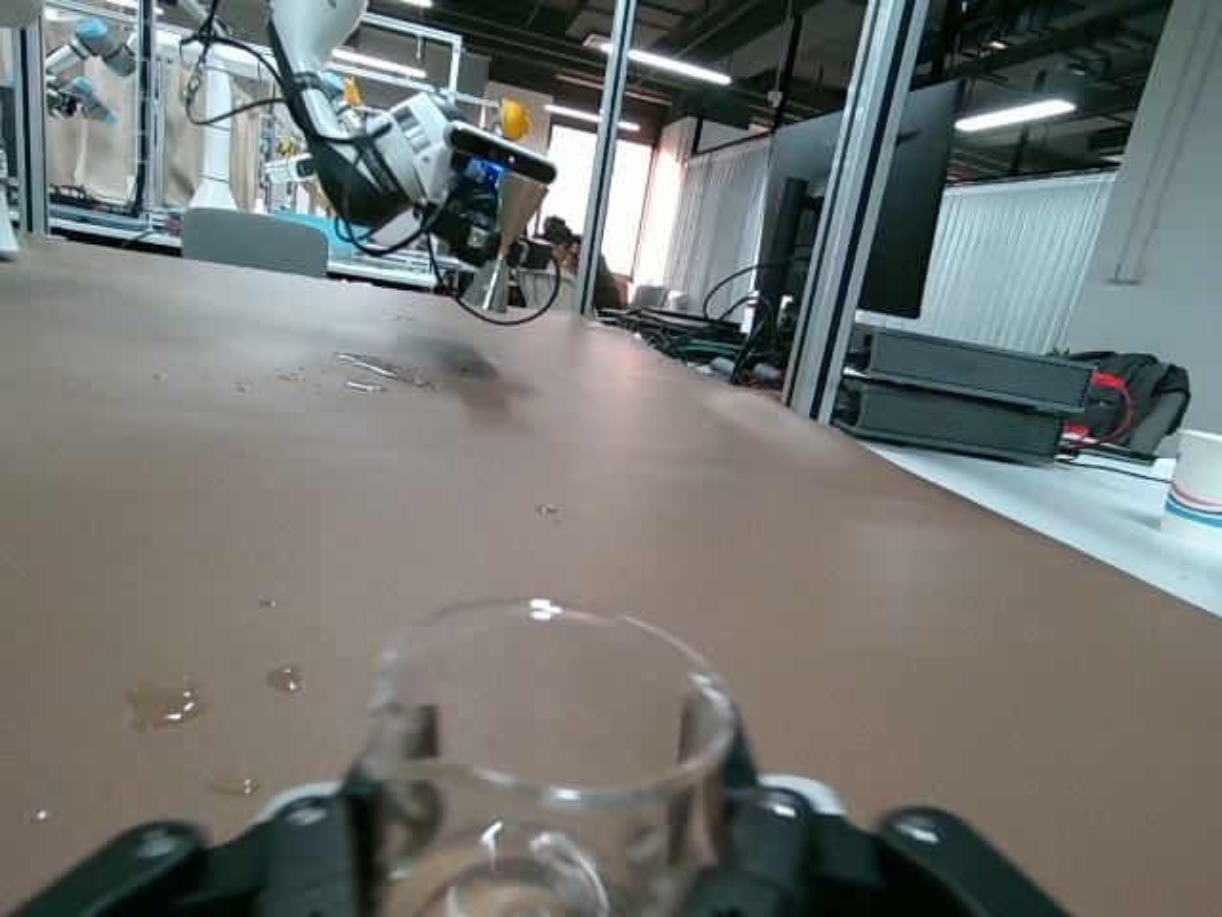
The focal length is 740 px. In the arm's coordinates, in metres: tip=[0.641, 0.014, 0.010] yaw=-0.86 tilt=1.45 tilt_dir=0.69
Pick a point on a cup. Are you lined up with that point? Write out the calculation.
Cup: at (548, 746)
Where the gripper would land, going straight down: (558, 776)
Error right in the image ≈ -0.003 m
Error up in the image ≈ 0.010 m
Image right, in the arm's axes = (cos(yaw), sin(yaw)) = (cos(-0.86), sin(-0.86)) = (0.652, -0.758)
Image up, in the arm's axes = (-sin(yaw), cos(yaw)) = (0.758, 0.652)
Move = error right × image right + error up × image up = -0.003 × (0.652, -0.758) + 0.010 × (0.758, 0.652) = (0.006, 0.009) m
Target = tip + move = (0.641, 0.014) + (0.006, 0.009) = (0.647, 0.023) m
Distance to move = √(0.006² + 0.009²) = 0.011 m
Lined up (within 0.02 m)? 0.011 < 0.02, so yes
